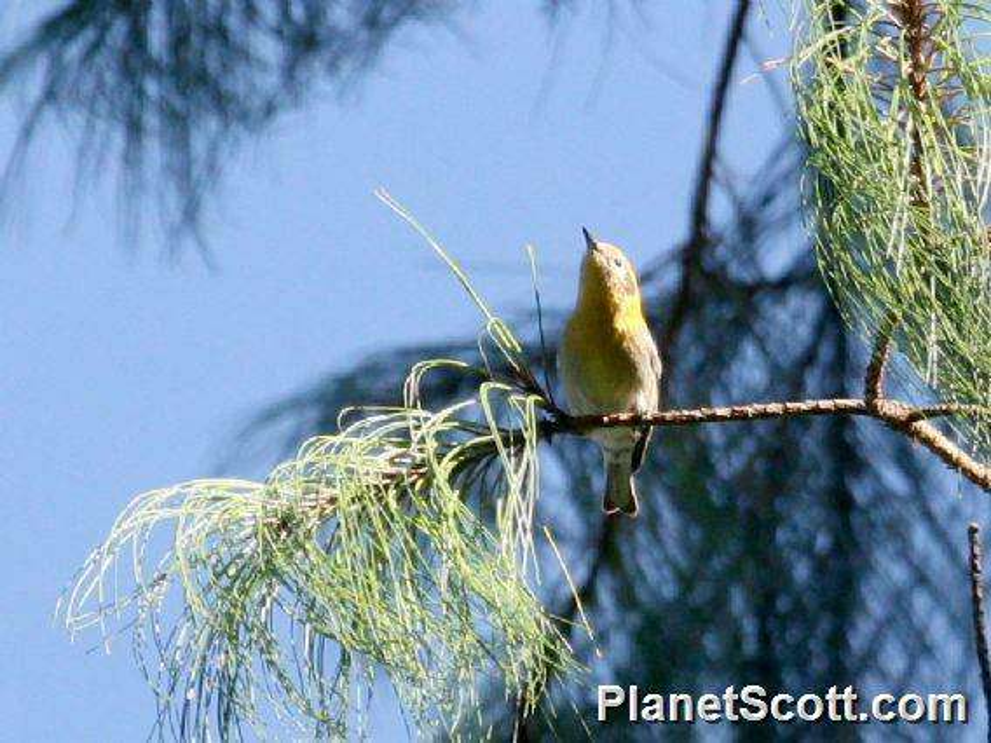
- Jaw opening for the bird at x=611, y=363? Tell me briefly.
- The span of the bird at x=611, y=363 from edge to edge is 4.0 cm.
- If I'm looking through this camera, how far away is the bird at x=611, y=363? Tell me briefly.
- Measured from the camera, the bird at x=611, y=363 is 116.4 cm away.
